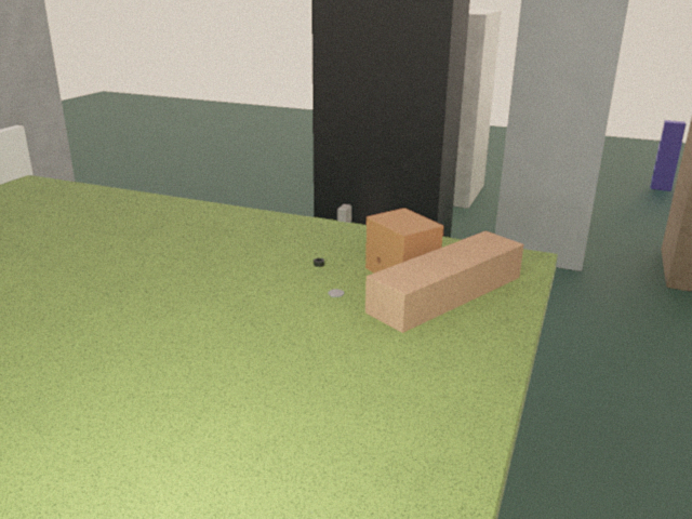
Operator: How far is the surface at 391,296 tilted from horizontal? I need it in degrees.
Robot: 90°
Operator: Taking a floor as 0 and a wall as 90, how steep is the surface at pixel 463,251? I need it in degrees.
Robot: 0°
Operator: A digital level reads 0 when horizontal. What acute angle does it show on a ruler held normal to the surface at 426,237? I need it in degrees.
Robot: 1°
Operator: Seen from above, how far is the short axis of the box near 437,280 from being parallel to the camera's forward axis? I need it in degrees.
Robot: 41°
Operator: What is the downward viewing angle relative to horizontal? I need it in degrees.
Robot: 24°
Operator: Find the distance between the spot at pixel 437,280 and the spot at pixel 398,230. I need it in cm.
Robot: 11cm
